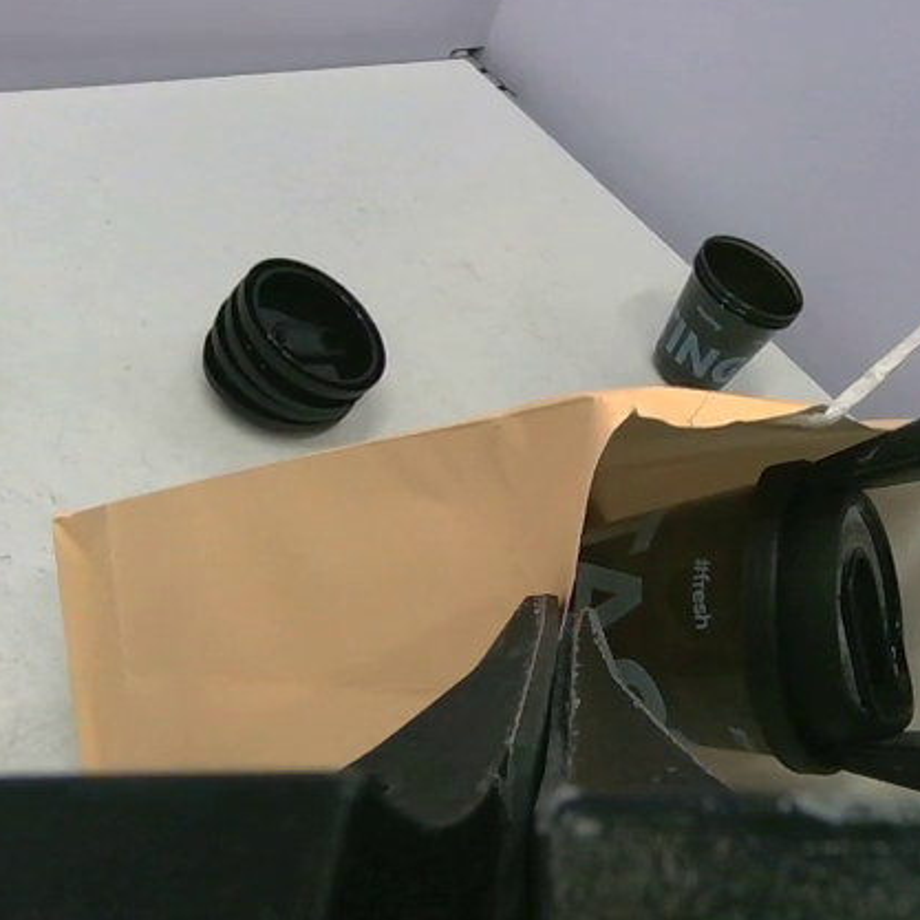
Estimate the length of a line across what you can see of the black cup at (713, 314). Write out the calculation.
Actual size ≈ 7.6 cm
Edges: (677, 298), (767, 338)
Size in the image = √((767 − 677)² + (338 − 298)²) = 98 px
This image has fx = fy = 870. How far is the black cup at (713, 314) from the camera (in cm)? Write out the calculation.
Distance from the camera = focal length × actual size ÷ size in the image = 870 × 7.6 ÷ 98 = 67.5 cm
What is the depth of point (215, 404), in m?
0.501
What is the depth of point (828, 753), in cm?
22.9
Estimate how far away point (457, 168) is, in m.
0.760
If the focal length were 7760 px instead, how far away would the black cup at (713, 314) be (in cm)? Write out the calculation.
Distance from the camera = focal length × actual size ÷ size in the image = 7760 × 7.6 ÷ 98 = 601.8 cm
